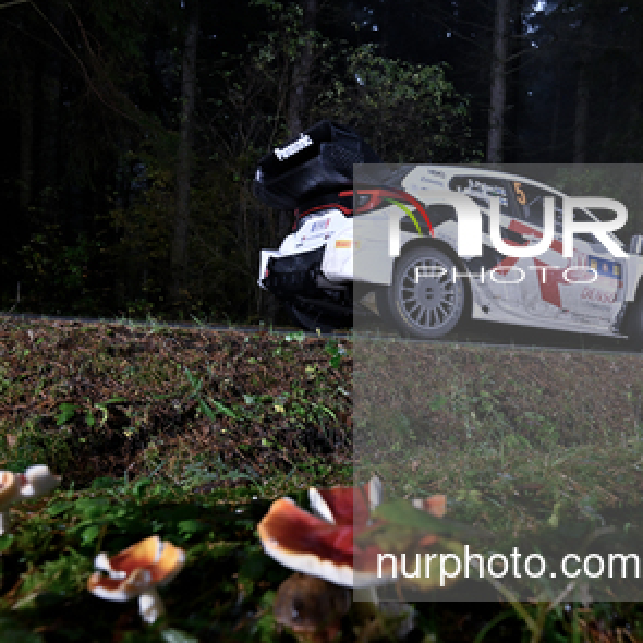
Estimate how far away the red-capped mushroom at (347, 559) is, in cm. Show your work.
Opposite edges: (277, 561), (421, 561)
Real span: about 26.6 cm
Apparent span = 421 - 277 = 144 px
Focal length: about 560 px
Depth = focal length * real span / apparent span = 560 * 26.6 / 144 = 103.4 cm
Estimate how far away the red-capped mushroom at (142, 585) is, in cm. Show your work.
Opposite edges: (88, 578), (163, 611)
Real span: about 15.2 cm
Apparent span = sqrt((163 - 88)^2 + (611 - 578)^2) = 82 px
Depth = focal length * real span / apparent span = 560 * 15.2 / 82 = 103.8 cm
